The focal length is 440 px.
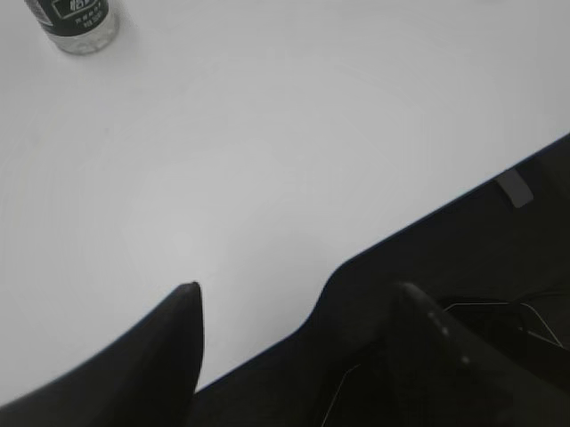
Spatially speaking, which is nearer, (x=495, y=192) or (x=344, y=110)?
(x=344, y=110)

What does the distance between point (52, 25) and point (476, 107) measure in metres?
0.351

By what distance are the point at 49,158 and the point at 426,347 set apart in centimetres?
34.0

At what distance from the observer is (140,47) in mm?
390

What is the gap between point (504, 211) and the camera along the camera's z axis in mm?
1182

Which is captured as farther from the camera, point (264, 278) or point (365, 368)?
point (365, 368)

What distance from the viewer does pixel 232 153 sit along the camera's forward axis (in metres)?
0.352

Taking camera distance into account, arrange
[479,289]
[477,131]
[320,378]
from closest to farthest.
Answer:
[477,131] < [320,378] < [479,289]

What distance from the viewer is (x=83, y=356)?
295 millimetres

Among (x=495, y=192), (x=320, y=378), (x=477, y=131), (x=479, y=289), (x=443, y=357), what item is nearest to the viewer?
(x=443, y=357)

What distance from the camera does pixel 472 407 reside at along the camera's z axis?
7.0 cm

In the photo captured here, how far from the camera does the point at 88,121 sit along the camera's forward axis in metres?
0.361

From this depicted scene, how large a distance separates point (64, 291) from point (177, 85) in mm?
185

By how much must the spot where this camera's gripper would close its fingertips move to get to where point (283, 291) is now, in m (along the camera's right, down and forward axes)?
(-0.004, 0.031, 0.192)

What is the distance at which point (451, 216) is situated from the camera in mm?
1175

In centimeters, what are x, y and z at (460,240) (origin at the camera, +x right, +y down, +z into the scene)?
(45.8, 11.2, 115.1)

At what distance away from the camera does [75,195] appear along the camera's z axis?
337 mm

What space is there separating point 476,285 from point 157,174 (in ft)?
3.238

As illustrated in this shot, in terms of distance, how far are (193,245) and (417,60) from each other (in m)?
0.250

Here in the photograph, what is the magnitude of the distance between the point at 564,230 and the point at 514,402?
51.30 inches

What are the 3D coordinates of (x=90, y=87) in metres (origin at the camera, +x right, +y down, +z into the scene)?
(-0.164, -0.093, 0.373)

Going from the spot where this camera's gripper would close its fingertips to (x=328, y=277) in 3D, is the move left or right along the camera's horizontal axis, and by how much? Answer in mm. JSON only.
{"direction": "right", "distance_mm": 29}

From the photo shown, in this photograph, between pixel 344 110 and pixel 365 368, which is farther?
pixel 365 368

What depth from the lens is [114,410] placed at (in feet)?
0.215

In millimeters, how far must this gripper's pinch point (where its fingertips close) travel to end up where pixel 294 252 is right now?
202

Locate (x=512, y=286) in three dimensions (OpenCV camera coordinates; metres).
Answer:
(0.570, 0.224, 1.106)

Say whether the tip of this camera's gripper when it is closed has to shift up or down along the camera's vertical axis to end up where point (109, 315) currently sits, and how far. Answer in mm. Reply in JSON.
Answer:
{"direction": "down", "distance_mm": 46}
